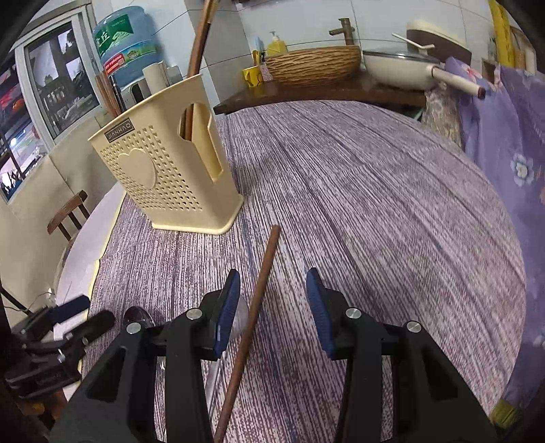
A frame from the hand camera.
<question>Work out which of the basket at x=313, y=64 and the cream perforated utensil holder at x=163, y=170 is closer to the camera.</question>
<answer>The cream perforated utensil holder is nearer the lens.</answer>
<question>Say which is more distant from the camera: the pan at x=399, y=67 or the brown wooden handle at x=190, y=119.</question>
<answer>The pan is more distant.</answer>
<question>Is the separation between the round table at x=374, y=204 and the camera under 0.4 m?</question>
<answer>yes</answer>
